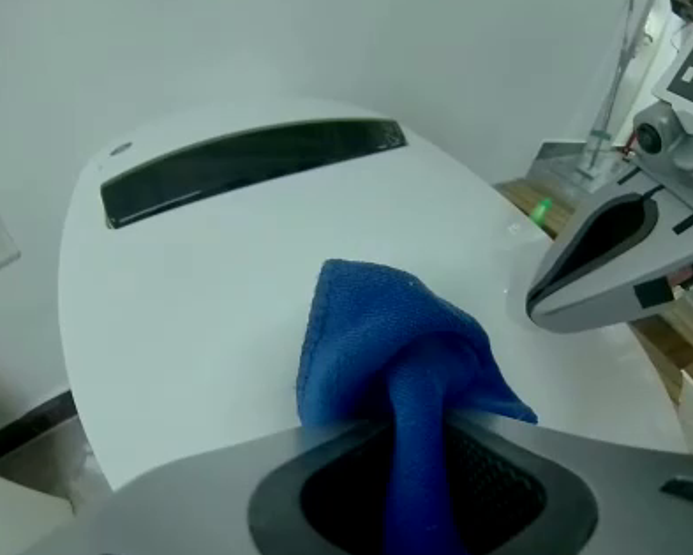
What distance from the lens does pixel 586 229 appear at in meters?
0.110

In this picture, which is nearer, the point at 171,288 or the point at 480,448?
the point at 480,448

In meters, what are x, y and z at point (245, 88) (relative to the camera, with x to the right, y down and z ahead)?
(-0.163, -0.275, 0.354)

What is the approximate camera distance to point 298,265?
0.173 m

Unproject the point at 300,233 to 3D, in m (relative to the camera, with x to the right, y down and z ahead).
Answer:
(-0.032, -0.030, 0.187)

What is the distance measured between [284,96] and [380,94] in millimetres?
192

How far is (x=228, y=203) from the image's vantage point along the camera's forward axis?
19.3 cm

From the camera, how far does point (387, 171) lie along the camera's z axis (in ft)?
0.821

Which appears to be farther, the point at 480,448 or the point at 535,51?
the point at 535,51

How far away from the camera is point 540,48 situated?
517mm

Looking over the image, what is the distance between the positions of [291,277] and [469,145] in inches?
30.43

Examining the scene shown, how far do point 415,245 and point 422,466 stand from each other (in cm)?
15.2

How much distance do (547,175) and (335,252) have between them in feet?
4.202

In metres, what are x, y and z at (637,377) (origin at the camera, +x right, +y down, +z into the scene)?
(0.252, 0.097, 0.140)

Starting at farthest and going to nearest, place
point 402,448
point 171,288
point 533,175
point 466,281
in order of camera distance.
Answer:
point 533,175 > point 466,281 > point 171,288 > point 402,448

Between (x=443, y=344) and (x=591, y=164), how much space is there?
1.757 m

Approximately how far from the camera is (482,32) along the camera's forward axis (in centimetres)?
43.1

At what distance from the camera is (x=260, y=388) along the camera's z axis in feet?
0.423

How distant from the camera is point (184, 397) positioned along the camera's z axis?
0.395 feet

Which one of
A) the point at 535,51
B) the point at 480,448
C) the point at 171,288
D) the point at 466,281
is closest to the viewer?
the point at 480,448

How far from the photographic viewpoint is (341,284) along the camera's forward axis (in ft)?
0.352

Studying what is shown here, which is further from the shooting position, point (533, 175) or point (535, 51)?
point (533, 175)

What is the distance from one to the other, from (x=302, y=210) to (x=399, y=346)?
0.448ft
